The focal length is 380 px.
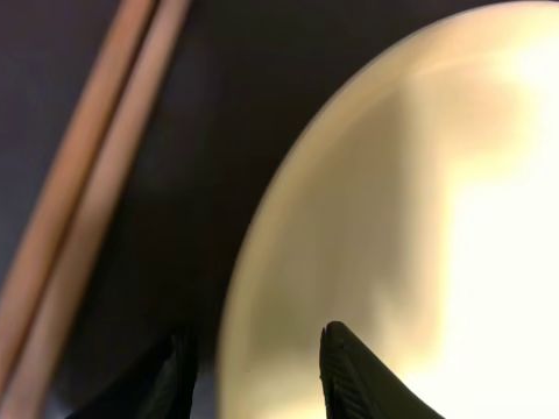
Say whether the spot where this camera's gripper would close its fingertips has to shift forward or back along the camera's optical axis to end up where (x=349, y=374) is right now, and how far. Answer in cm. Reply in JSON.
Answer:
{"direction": "back", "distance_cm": 2.6}

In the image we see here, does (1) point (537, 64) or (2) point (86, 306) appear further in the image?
(1) point (537, 64)

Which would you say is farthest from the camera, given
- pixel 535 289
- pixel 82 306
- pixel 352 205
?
pixel 535 289

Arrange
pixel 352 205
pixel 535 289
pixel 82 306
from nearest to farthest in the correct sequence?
pixel 82 306, pixel 352 205, pixel 535 289

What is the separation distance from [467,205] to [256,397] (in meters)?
0.086

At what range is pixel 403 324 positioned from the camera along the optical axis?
11.6 cm

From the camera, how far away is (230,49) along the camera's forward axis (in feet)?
0.312

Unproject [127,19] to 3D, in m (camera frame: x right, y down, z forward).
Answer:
(-0.035, -0.044, 0.085)

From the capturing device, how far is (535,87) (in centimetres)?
12.7

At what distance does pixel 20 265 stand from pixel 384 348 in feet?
0.324

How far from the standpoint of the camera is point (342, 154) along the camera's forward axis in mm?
107

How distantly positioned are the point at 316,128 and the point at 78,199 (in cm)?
6.2

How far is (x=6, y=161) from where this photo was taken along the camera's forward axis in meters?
0.079

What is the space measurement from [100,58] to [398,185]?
86 mm

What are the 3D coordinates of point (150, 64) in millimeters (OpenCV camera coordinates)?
(-30, -34, 86)

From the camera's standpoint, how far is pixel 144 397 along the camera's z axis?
0.063 metres

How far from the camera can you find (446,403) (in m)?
0.121

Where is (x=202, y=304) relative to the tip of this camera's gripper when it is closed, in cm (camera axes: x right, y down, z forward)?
(-1.2, -1.0, 0.1)

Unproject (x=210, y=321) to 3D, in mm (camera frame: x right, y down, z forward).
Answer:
(-18, 29, 97)

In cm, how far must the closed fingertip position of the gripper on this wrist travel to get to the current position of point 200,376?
1.6

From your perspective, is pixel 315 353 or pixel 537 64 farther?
pixel 537 64

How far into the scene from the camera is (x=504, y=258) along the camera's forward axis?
0.420 feet

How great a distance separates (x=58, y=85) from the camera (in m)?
0.082

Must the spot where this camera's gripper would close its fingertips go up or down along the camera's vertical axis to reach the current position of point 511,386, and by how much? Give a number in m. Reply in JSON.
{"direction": "down", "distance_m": 0.025}

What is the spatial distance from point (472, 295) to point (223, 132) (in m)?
0.094

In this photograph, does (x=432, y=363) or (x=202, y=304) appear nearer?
(x=202, y=304)
